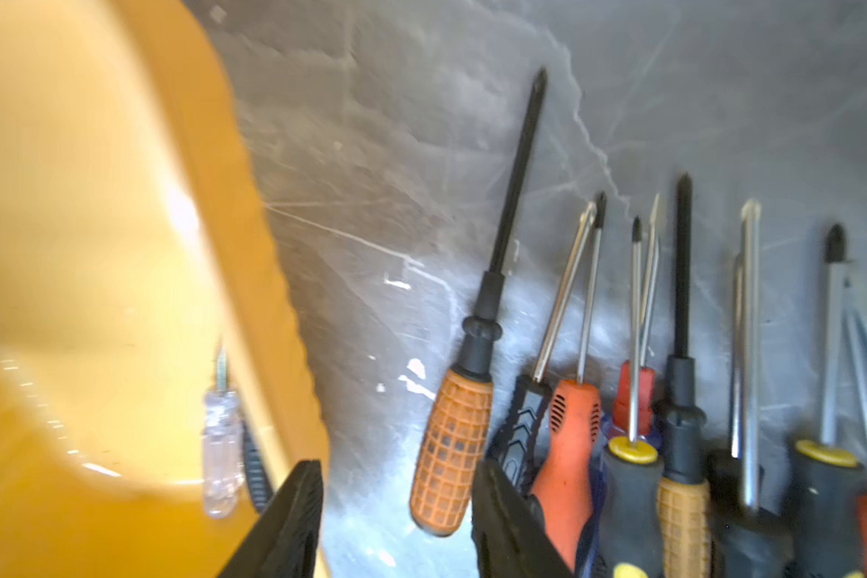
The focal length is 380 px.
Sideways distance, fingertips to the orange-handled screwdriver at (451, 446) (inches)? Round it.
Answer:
1 inch to the right
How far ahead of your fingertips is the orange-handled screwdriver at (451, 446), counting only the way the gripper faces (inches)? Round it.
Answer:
2 inches
